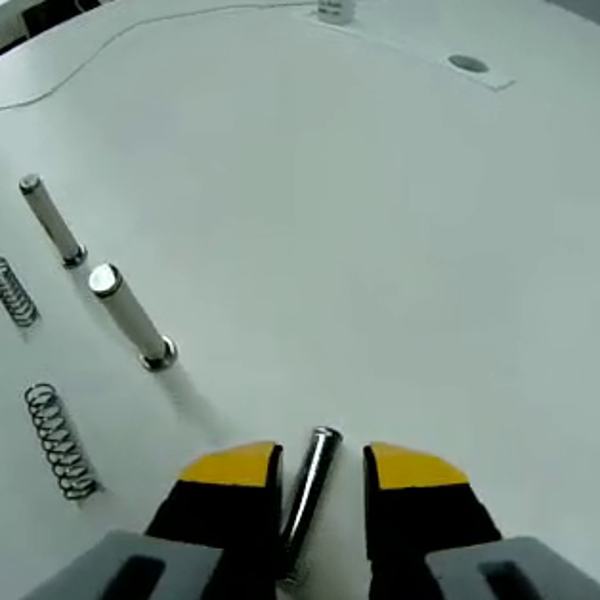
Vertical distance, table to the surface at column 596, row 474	0 cm
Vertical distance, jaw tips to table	2 cm
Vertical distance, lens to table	16 cm
